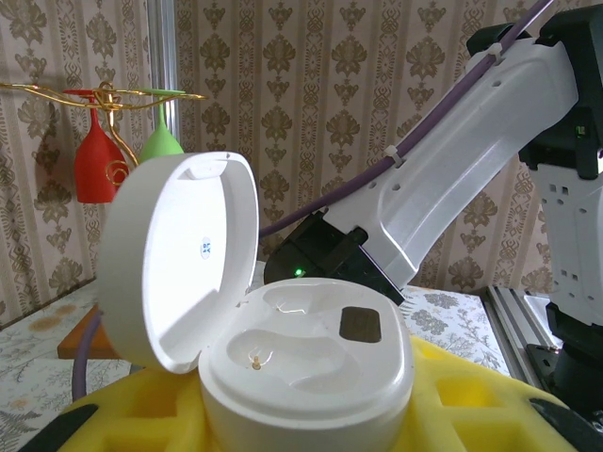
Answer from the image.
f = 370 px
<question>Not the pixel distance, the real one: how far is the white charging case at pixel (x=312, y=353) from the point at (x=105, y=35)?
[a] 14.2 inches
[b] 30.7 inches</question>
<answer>b</answer>
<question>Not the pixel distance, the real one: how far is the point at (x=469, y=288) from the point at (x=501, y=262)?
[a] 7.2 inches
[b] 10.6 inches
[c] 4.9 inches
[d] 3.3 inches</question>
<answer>d</answer>
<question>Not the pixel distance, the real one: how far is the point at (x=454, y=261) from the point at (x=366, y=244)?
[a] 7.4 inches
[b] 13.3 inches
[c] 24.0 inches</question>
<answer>c</answer>
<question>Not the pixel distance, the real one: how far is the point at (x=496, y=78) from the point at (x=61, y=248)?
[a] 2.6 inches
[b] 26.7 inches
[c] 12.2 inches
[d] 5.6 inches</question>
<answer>b</answer>
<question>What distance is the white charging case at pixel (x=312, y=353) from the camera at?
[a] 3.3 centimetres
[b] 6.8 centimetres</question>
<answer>b</answer>
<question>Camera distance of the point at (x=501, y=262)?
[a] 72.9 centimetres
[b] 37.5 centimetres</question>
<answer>a</answer>
